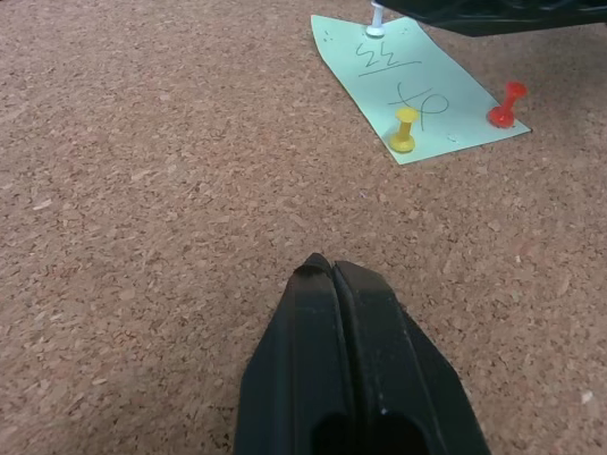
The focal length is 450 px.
- the depth at the point at (605, 232)? Give it in m.
- Approximately 0.123 meters.
- the depth at the point at (165, 317)? Give it in m.
- Approximately 0.097 meters.
- the depth at the point at (275, 160)? Give it in m.
- Approximately 0.130 meters.
